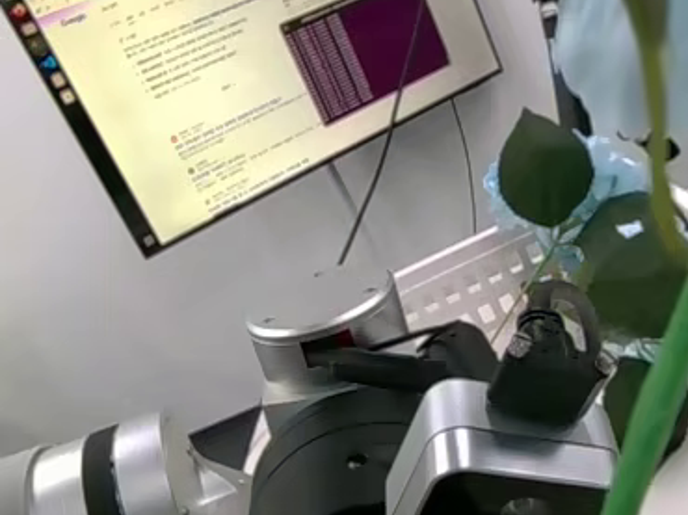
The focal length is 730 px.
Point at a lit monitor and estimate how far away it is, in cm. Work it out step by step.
Pixel: (253, 51)
Edges: (70, 125), (417, 8)
Span in the image = √((417 − 70)² + (125 − 8)²) = 366 px
Physical span ≈ 90.4 cm
Depth = focal length × physical span ÷ span in the image = 730 × 90.4 ÷ 366 = 180.3 cm
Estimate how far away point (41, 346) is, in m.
2.352
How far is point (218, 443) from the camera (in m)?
2.431
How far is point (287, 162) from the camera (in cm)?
183.7
